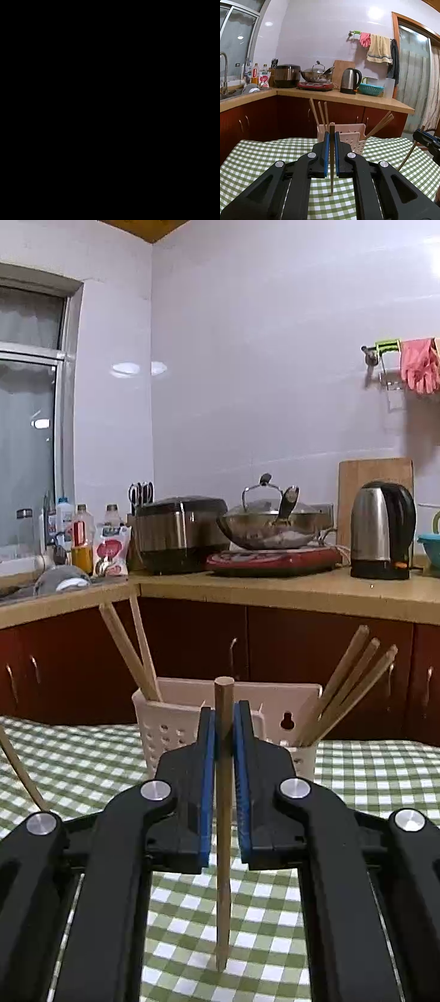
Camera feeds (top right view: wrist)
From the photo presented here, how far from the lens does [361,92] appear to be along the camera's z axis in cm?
102.9

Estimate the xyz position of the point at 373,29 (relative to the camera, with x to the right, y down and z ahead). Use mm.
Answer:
(554, -1034, 952)

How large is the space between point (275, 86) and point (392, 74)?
1309 millimetres

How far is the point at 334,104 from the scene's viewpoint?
2.424 feet

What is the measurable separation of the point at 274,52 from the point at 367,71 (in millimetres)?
1380

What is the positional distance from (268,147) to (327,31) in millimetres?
1404

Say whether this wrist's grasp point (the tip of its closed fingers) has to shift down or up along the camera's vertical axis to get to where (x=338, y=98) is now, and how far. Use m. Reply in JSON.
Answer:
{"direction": "up", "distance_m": 0.110}

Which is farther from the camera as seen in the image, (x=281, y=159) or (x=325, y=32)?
(x=325, y=32)

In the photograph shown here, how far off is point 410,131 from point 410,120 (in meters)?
0.229

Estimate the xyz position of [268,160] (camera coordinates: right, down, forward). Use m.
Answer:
(-0.244, 0.199, 0.321)

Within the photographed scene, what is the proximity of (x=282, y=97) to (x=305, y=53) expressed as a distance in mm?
771

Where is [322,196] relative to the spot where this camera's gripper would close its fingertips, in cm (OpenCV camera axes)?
(-2.6, 21.7, 9.3)

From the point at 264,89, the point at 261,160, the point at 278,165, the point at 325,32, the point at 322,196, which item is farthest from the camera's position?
the point at 325,32

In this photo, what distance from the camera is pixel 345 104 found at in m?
0.722

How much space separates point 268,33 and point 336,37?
98.5cm

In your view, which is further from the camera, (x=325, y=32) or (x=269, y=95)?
(x=325, y=32)

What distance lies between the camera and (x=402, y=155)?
0.401 metres

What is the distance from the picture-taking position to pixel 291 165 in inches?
2.64

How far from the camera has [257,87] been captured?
74.3 cm

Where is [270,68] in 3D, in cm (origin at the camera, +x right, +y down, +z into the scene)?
(-70.4, -48.6, 102.6)

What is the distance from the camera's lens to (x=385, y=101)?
78.9 centimetres

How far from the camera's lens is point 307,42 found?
3.867 ft

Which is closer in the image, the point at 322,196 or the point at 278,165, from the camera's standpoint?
the point at 278,165

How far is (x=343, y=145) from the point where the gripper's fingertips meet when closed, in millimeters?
37

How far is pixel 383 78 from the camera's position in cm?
110.7

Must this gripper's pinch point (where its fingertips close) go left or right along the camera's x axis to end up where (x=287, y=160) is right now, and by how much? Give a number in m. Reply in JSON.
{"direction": "left", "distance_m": 0.171}

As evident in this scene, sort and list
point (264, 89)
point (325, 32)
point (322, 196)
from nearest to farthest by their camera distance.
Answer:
point (322, 196) < point (264, 89) < point (325, 32)
